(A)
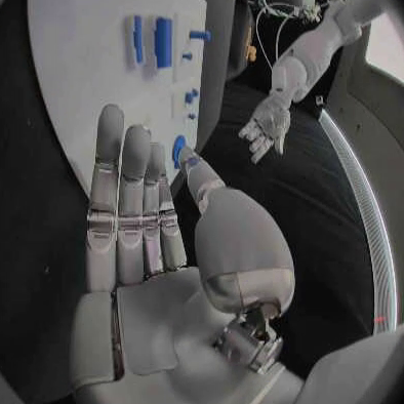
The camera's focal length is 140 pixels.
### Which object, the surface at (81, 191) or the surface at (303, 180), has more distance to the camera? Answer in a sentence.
Of the surface at (81, 191) and the surface at (303, 180), the more distant from the viewpoint is the surface at (303, 180).

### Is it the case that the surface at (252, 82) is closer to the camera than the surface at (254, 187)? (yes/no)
no

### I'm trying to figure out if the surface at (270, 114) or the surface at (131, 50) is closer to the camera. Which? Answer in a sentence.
Between the surface at (270, 114) and the surface at (131, 50), the lens is nearest to the surface at (131, 50).

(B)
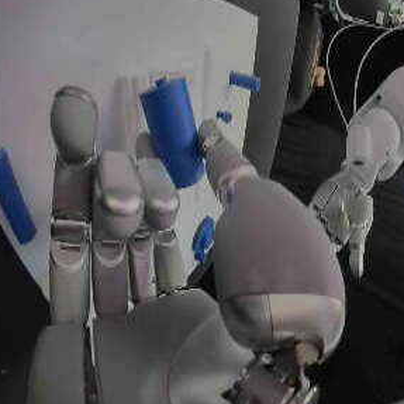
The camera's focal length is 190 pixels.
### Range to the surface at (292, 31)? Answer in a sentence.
The surface at (292, 31) is at a depth of 46.2 cm.

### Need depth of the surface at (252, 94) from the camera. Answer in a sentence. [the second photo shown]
Measured from the camera, the surface at (252, 94) is 34.9 cm away.

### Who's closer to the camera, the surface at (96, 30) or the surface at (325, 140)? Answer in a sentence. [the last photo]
Comparing the surface at (96, 30) with the surface at (325, 140), the nearer to the camera is the surface at (96, 30).

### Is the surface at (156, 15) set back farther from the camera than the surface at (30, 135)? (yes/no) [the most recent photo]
yes

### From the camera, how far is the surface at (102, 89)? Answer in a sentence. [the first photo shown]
The surface at (102, 89) is at a depth of 10.4 cm.

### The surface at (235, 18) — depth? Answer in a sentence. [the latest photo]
The surface at (235, 18) lies at roughly 21.1 cm from the camera.

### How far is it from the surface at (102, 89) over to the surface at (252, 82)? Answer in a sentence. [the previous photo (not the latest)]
The estimated distance from the surface at (252, 82) to the surface at (102, 89) is 332.2 cm.

